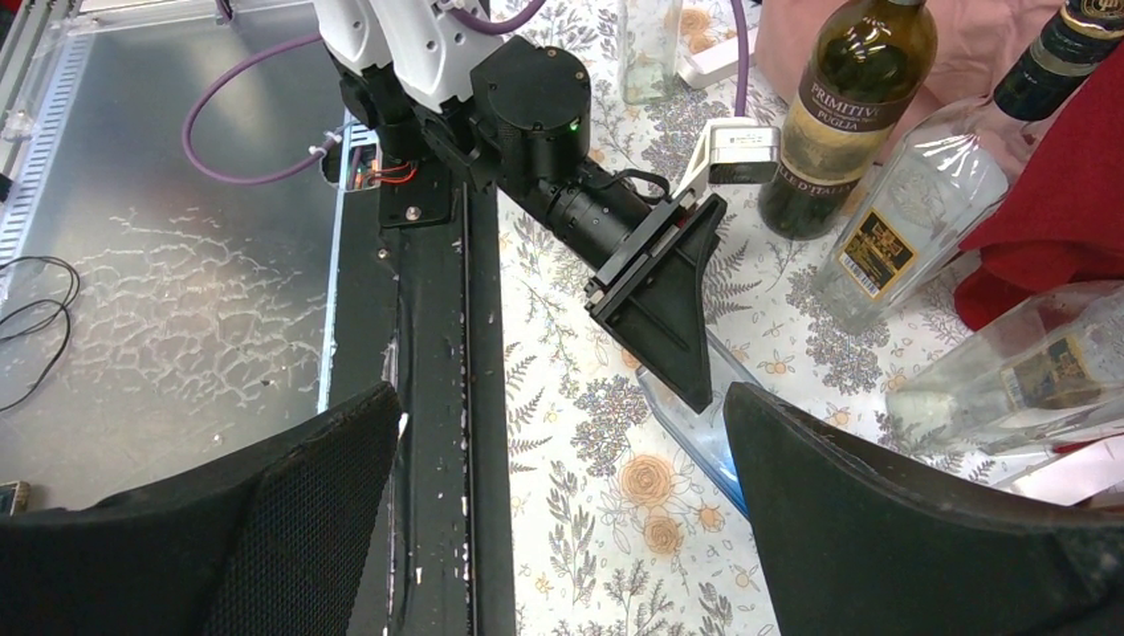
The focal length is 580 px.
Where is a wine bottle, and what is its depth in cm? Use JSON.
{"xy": [876, 40], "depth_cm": 34.6}
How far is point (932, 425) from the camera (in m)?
0.42
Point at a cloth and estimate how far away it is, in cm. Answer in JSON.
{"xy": [1047, 241], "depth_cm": 34.1}
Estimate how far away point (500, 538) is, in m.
0.44
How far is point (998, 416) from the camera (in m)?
0.35
